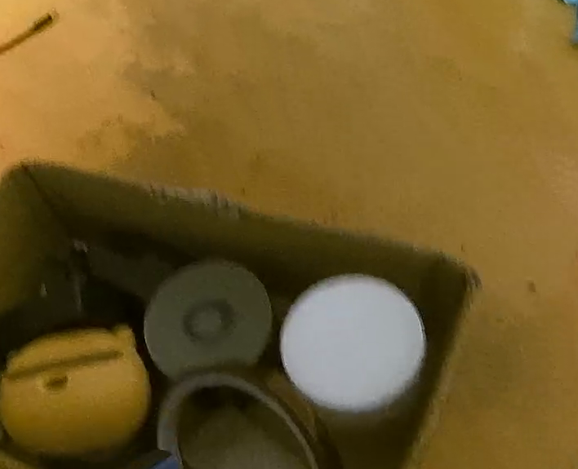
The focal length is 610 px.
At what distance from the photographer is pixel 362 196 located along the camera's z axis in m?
0.340

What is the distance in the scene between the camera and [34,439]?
0.234 meters

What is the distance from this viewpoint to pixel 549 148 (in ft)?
1.126

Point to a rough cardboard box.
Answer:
(433,395)

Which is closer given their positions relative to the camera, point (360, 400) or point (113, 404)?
point (360, 400)

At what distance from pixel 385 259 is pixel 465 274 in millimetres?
33

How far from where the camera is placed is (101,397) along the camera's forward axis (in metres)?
0.235

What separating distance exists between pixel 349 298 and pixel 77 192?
151mm

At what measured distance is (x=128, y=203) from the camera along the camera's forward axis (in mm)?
281

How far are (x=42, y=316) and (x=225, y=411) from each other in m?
0.095

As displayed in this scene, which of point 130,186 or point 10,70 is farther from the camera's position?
point 10,70

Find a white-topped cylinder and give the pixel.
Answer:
[352,342]

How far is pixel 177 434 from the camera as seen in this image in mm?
252

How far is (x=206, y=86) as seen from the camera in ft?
1.358

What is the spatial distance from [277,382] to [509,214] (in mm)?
175

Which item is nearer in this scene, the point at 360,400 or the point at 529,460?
the point at 360,400

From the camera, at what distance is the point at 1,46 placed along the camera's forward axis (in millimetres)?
504

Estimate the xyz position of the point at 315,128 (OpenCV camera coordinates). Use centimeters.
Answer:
(1.5, -6.6, 37.6)

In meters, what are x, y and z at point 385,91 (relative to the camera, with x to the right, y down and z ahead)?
(0.060, -0.093, 0.386)

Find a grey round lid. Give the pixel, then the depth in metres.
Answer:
[206, 318], 0.263 metres
